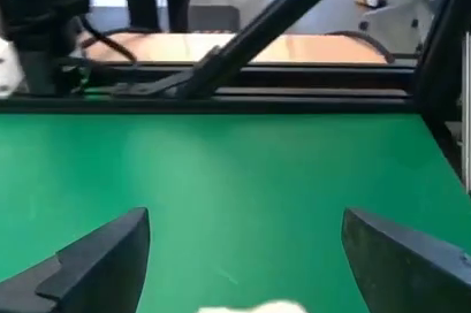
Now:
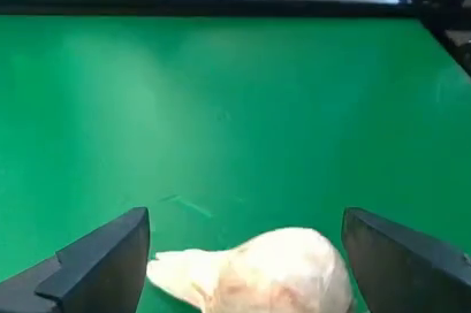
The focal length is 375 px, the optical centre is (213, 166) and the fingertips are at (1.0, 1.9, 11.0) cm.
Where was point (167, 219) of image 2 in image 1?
[205, 282]
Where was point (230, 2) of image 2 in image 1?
[265, 103]
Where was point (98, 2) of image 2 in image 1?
[164, 105]
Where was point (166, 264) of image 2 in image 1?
out of view
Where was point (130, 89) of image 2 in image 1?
[183, 170]
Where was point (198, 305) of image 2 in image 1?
out of view
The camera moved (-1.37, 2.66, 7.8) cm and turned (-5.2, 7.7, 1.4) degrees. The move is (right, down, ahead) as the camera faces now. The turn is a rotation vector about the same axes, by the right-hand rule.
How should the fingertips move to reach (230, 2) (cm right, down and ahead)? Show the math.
In image 1: (265, 103)
Lens distortion: small
With the camera's turn undone = (265, 103) rotated by (5.2, -7.7, -1.4) degrees = (213, 67)
Parallax in y = 67 - 2 = 65 px
Pixels from centre = 67 - 166 = -99 px
Depth = (focal length * move down - pixels from centre * move ahead) / parallax = (375 * 2.66 - (-99) * 7.8) / 65 = (997.5 - (-772.2)) / 65 = 1769.7 / 65 = 27.2 cm
Right of the camera = (x - centre x) * depth / focal length = (230 - 213) * 27.2 / 375 = 1.2 cm
Down from the camera = (y - centre y) * depth / focal length = (2 - 166) * 27.2 / 375 = -11.9 cm
From the fingertips = (right, down, depth) - fingertips = (1.2, -11.9, 27.2) - (1.0, 1.9, 11.0) = (0.2, -13.8, 16.2) cm
Between the fingers? no
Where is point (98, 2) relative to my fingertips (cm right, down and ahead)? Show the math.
In image 1: (164, 105)
Lens distortion: small
With the camera's turn undone = (164, 105) rotated by (5.2, -7.7, -1.4) degrees = (108, 69)
Parallax in y = 69 - 2 = 67 px
Pixels from centre = 69 - 166 = -97 px
Depth = (focal length * move down - pixels from centre * move ahead) / parallax = (375 * 2.66 - (-97) * 7.8) / 67 = (997.5 - (-756.6)) / 67 = 1754.1 / 67 = 26.2 cm
Right of the camera: about -8.2 cm
Down from the camera: about -11.6 cm
From the fingertips = (right, down, depth) - fingertips = (-8.2, -11.6, 26.2) - (1.0, 1.9, 11.0) = (-9.2, -13.5, 15.2) cm
Between the fingers? no
